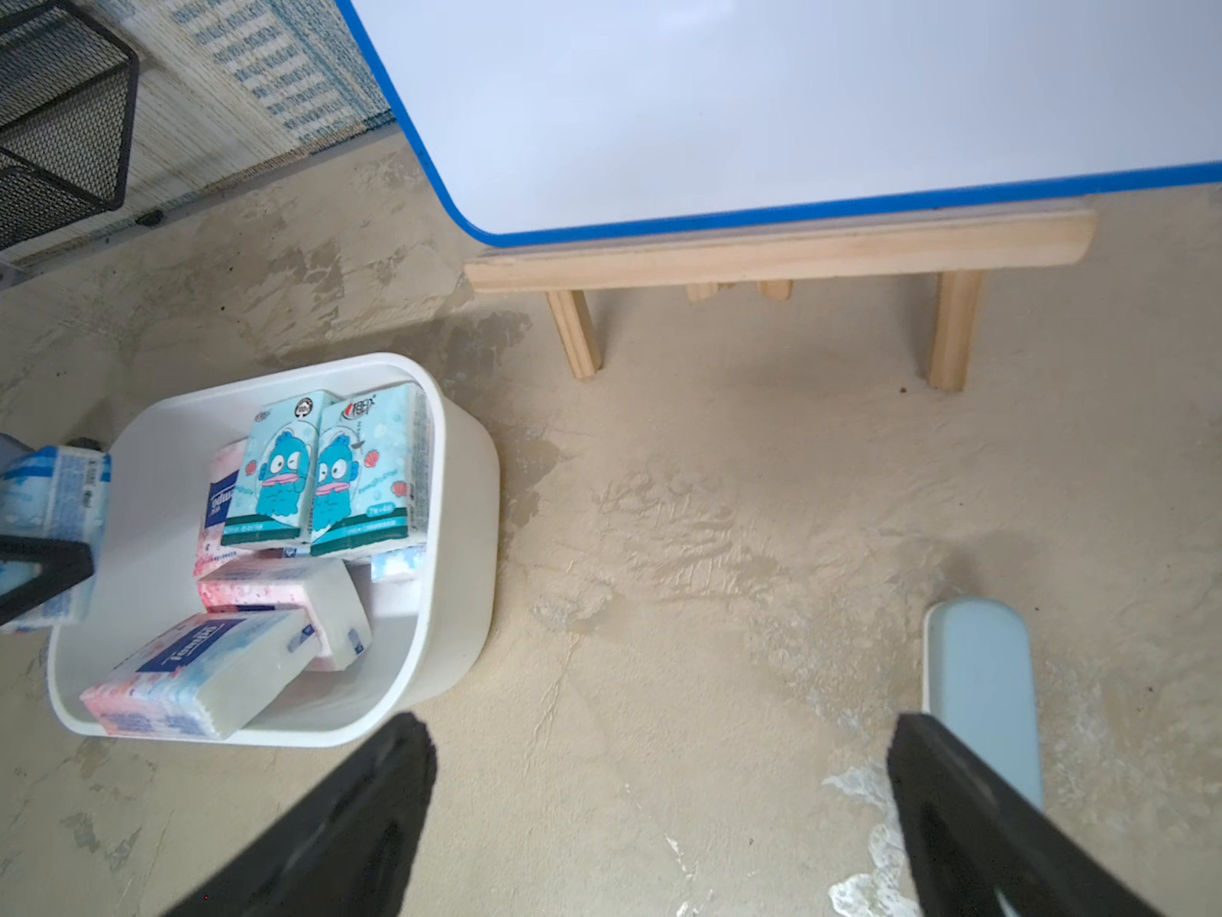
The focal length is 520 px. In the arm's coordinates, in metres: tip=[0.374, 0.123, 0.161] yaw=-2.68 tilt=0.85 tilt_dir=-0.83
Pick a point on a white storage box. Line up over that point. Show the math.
White storage box: at (431, 616)
Going straight down, the gripper lands at: (759, 695)
Gap right in the image ~ -0.125 m
Gap up in the image ~ 0.027 m
Image right, in the arm's axes = (cos(yaw), sin(yaw)) = (cos(-2.68), sin(-2.68)) = (-0.895, -0.445)
Image up, in the arm's axes = (-sin(yaw), cos(yaw)) = (0.445, -0.895)
Move = gap right * image right + gap up * image up = -0.125 * (-0.895, -0.445) + 0.027 * (0.445, -0.895) = (0.124, 0.031) m
Goal = tip + move = (0.374, 0.123) + (0.124, 0.031) = (0.498, 0.154) m
Length of the move = sqrt(0.124**2 + 0.031**2) = 0.128 m
Lined up to begin with (within 0.02 m)? 0.128 >= 0.02, so no
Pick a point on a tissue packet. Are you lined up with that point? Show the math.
Tissue packet: at (375, 444)
Going straight down, the gripper lands at: (759, 695)
Gap right in the image ~ -0.171 m
Gap up in the image ~ 0.102 m
Image right, in the arm's axes = (cos(yaw), sin(yaw)) = (cos(-2.68), sin(-2.68)) = (-0.895, -0.445)
Image up, in the arm's axes = (-sin(yaw), cos(yaw)) = (0.445, -0.895)
Move = gap right * image right + gap up * image up = -0.171 * (-0.895, -0.445) + 0.102 * (0.445, -0.895) = (0.198, -0.015) m
Goal = tip + move = (0.374, 0.123) + (0.198, -0.015) = (0.572, 0.108) m
Length of the move = sqrt(0.198**2 + (-0.015)**2) = 0.199 m
Lined up (within 0.02 m)? 0.199 >= 0.02, so no
